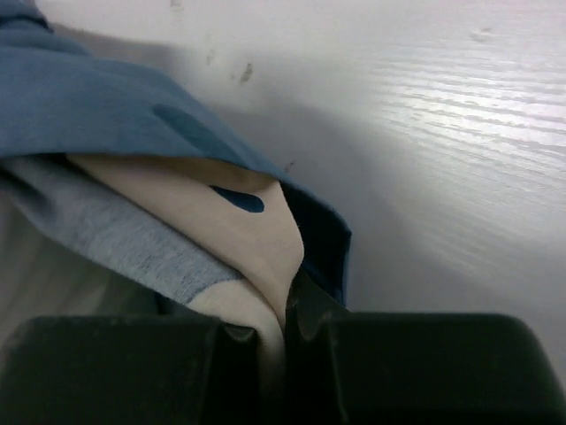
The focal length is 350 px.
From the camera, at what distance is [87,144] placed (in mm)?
104

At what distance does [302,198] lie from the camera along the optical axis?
14.7 cm

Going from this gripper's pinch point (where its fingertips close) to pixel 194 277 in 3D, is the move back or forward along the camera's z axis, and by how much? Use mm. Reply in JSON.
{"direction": "back", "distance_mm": 54}

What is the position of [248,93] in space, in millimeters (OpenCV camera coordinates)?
(-18, -66, 194)

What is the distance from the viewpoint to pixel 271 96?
0.18 meters

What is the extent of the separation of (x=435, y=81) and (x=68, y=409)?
5.41 inches

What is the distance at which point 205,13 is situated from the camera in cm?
21.5

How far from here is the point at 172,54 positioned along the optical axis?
0.24m

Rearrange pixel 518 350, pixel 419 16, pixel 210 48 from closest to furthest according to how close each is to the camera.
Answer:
pixel 518 350 < pixel 419 16 < pixel 210 48

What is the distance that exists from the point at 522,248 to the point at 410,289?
4.2 cm

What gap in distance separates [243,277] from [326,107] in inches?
3.75

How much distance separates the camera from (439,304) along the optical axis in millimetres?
131

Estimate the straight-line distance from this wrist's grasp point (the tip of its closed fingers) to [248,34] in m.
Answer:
0.13

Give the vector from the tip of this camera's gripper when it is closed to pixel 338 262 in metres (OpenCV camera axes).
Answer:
(0.025, 0.001, 0.002)

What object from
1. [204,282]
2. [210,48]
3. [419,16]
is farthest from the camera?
[210,48]

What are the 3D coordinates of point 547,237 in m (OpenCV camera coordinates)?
(0.083, 0.008, 0.107)

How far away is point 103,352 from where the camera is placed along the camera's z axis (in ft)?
0.10

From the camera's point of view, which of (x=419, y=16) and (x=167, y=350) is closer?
(x=167, y=350)

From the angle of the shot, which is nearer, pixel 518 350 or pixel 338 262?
pixel 518 350

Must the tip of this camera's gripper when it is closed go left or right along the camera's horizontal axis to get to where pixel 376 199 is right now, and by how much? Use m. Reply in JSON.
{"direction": "right", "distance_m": 0.040}

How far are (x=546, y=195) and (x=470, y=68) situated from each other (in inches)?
1.90

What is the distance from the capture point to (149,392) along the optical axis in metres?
0.03

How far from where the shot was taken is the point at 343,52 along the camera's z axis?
15.0cm

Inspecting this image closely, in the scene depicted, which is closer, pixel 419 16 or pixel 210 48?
pixel 419 16

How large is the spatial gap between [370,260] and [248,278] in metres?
0.07

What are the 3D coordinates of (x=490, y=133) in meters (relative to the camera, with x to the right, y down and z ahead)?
(0.070, -0.026, 0.115)
